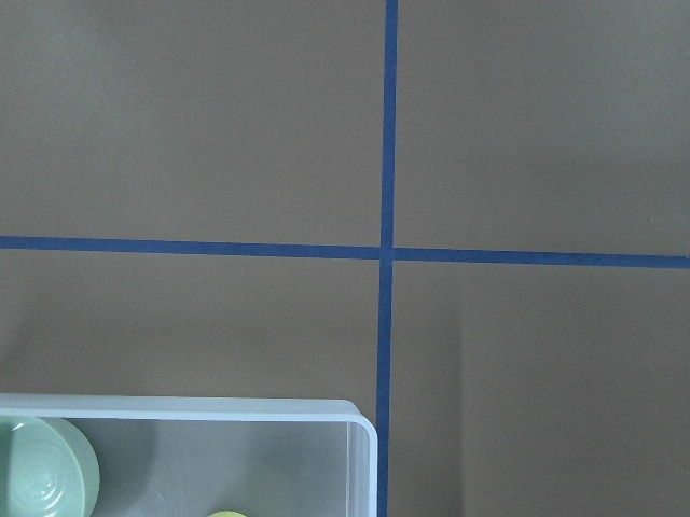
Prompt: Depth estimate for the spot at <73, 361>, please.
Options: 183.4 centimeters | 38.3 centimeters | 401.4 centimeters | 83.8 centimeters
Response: 38.3 centimeters

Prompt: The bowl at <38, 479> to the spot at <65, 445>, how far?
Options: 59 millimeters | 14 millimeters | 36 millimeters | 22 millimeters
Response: 36 millimeters

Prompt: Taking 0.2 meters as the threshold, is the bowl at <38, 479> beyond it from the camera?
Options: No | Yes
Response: Yes

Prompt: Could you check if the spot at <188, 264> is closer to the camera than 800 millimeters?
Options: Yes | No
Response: Yes

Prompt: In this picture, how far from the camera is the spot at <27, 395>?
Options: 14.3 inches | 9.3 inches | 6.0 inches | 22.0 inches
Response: 14.3 inches

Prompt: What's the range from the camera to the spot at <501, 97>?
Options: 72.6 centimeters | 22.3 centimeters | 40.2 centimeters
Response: 40.2 centimeters

